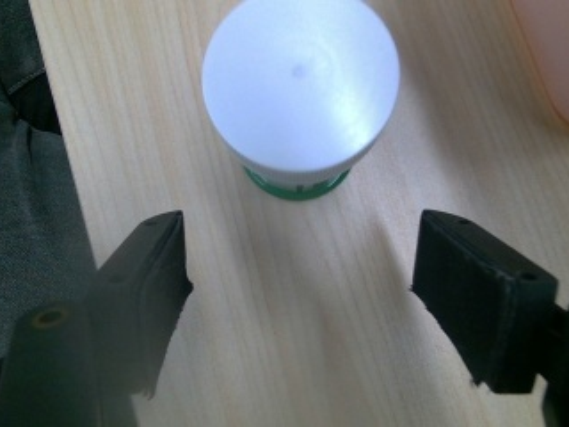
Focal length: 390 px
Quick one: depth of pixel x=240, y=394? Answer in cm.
12.7 cm

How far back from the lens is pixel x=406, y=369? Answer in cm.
12.5 cm

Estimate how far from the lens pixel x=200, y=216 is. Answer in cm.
13.2 cm

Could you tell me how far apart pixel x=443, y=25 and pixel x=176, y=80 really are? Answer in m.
0.094 m

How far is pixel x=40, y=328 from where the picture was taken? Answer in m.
0.059 m

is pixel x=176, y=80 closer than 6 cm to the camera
no

